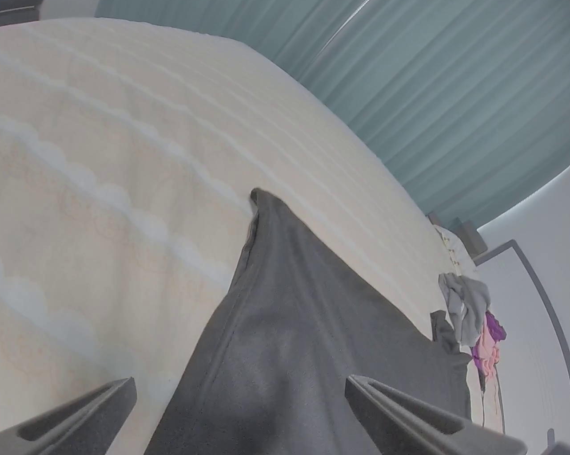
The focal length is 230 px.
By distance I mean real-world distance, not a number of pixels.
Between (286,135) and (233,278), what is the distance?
1.026 ft

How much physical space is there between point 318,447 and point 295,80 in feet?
3.94

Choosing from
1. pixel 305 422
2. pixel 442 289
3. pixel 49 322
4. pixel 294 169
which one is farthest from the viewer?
pixel 442 289

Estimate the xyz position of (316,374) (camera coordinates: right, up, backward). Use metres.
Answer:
(0.026, -0.102, -0.143)

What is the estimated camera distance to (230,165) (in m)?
0.23

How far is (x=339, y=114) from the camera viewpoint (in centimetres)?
146.6

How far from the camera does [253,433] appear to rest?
91 millimetres

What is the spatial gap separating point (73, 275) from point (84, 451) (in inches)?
3.21

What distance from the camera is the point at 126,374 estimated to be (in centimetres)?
7.3

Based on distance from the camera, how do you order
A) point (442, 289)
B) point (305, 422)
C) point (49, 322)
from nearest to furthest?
point (49, 322) → point (305, 422) → point (442, 289)

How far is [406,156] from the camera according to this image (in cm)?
154.7

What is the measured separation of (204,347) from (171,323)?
0.074ft

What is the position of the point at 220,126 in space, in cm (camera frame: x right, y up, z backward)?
(-7.2, 12.2, -26.1)

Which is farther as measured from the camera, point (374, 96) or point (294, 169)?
point (374, 96)

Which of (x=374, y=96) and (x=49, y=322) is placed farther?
(x=374, y=96)

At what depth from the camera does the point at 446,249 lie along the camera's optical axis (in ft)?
4.08

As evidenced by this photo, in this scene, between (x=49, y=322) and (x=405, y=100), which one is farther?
(x=405, y=100)

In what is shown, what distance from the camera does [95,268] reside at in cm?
9.0

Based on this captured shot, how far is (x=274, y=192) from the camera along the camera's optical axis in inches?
9.83

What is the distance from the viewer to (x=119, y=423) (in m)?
0.05

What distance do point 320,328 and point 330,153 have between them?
424mm

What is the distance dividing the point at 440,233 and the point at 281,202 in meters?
1.53

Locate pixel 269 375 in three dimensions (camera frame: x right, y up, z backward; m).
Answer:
(-0.006, -0.087, -0.119)
